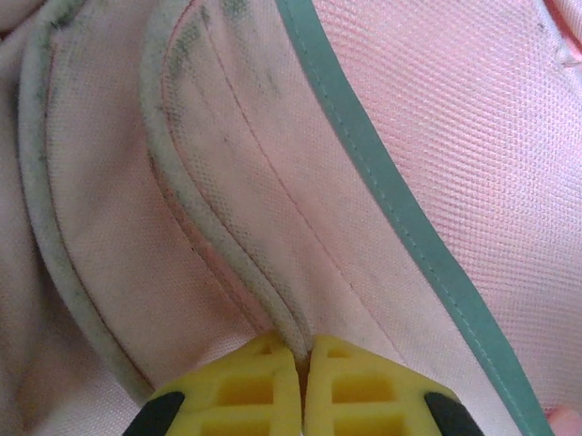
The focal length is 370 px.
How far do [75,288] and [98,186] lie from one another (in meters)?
0.02

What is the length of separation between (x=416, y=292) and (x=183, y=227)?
0.228ft

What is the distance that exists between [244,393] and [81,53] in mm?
83

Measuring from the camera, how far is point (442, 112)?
0.365ft

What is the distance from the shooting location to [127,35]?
0.287 feet

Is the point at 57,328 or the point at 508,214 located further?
the point at 508,214

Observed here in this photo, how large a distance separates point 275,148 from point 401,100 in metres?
0.04

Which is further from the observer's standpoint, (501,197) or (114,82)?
(501,197)

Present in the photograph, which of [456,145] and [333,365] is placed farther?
[456,145]

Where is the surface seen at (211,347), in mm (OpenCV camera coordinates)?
(-20, 33, 95)

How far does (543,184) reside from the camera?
12.0cm

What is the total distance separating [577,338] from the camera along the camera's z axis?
0.13 metres

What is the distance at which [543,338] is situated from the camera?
12.4cm

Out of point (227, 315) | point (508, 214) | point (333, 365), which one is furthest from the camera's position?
point (508, 214)

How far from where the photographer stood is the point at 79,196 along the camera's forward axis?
0.09 metres

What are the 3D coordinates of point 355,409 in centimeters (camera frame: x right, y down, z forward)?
(1.0, 3.1, 5.9)

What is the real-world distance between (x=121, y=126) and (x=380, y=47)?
0.07m

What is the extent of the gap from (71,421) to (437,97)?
0.13 m

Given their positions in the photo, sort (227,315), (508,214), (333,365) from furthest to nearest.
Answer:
(508,214) → (227,315) → (333,365)

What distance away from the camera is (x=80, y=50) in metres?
0.09

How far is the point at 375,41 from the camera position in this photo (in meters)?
0.10

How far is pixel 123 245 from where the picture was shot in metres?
0.09

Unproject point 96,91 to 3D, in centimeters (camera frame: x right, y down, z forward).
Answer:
(-4.5, -3.0, 8.6)
